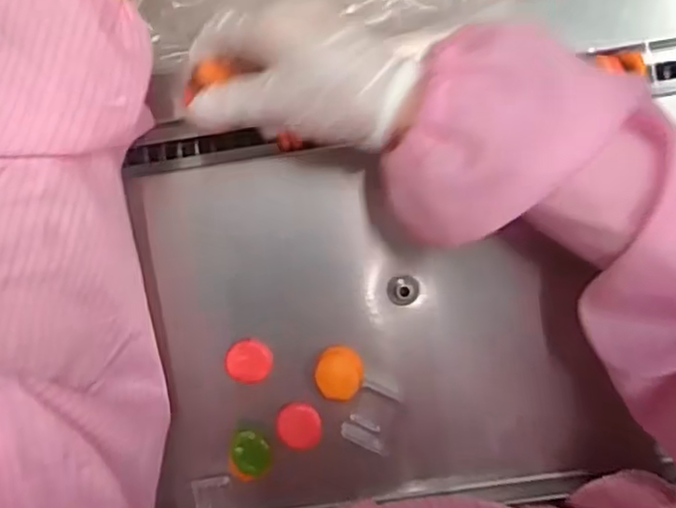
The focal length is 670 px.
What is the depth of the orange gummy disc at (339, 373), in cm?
42.5
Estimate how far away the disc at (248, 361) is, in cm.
43.5
